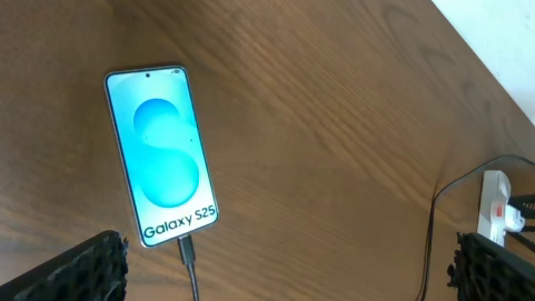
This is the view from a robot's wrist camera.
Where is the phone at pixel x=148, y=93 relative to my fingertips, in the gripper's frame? left 11.8 cm, down 3.7 cm, forward 21.4 cm
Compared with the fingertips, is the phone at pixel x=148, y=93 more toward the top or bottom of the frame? top
